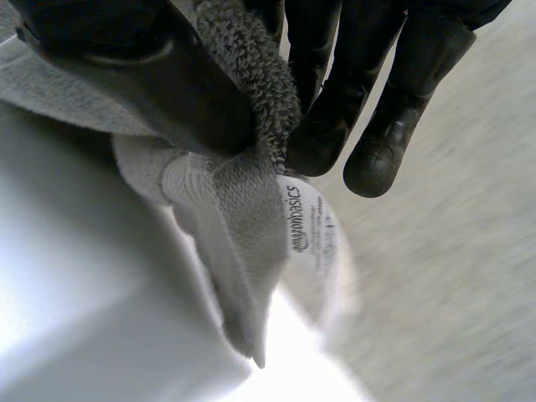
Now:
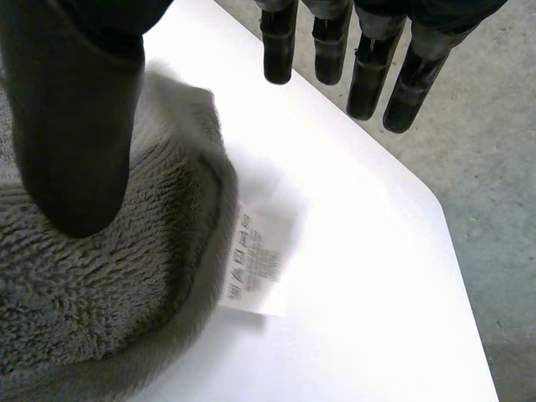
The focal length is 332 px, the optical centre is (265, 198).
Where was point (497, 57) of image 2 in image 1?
[447, 310]
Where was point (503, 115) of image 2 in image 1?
[454, 363]
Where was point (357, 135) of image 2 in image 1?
[316, 351]
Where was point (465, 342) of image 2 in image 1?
out of view
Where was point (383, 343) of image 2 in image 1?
out of view
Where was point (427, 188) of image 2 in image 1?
out of view
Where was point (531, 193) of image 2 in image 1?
out of view
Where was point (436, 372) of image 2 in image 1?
out of view
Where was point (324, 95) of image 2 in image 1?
[294, 299]
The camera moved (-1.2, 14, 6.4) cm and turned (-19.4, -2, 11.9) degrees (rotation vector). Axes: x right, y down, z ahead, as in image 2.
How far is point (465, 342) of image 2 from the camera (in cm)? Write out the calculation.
In image 1: out of view, so can't triangulate
Depth by eye ≈ 29.7 cm
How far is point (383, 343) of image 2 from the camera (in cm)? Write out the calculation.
In image 1: out of view, so can't triangulate
Depth by eye ≈ 21.8 cm
